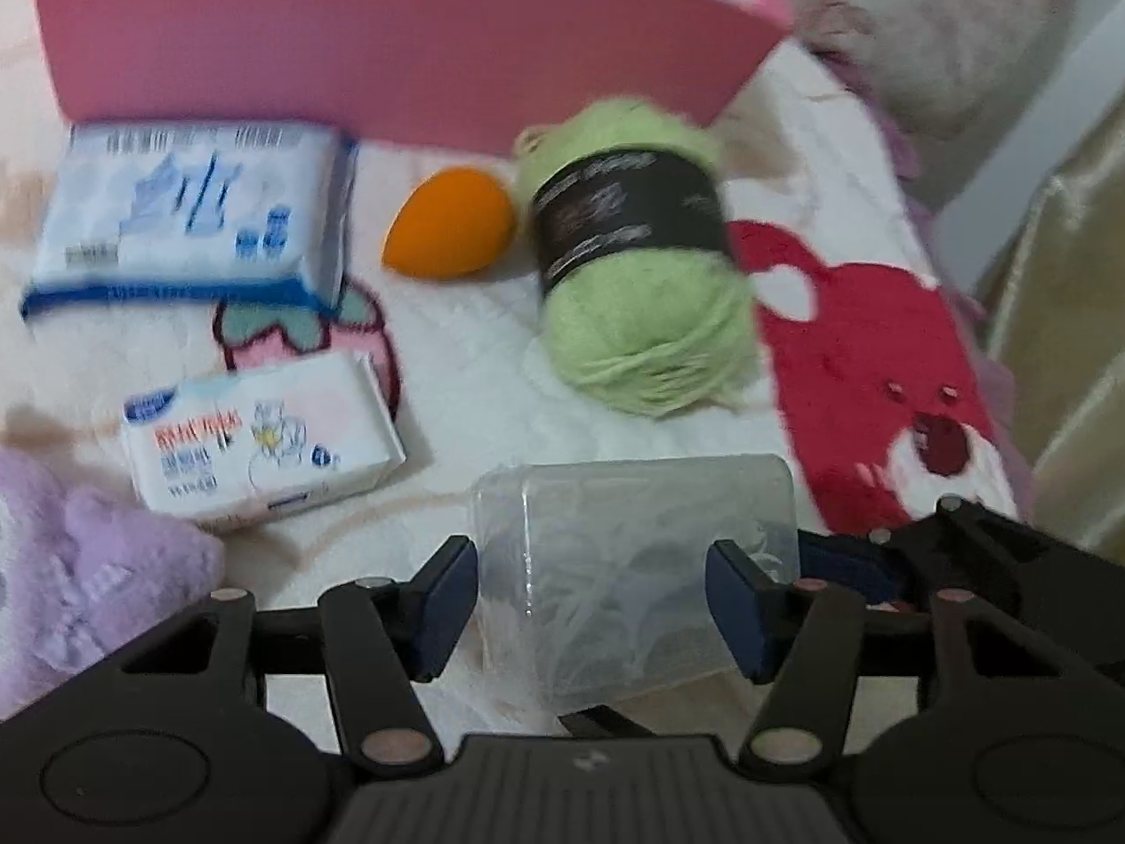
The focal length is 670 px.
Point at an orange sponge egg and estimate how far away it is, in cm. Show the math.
Location: (454, 226)
Edges: (428, 278), (482, 170)
Size in pixels = √((482 − 428)² + (278 − 170)²) = 121 px
True size ≈ 4.4 cm
Distance = focal length × true size / size in pixels = 670 × 4.4 / 121 = 24.4 cm
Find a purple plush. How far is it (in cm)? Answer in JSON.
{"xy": [44, 574], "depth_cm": 11.8}
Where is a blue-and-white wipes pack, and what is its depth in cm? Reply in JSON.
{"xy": [158, 209], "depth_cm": 19.0}
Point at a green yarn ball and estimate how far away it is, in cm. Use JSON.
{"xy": [647, 330], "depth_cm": 20.9}
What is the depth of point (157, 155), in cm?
19.8
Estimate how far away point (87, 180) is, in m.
0.18
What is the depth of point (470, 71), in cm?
22.4
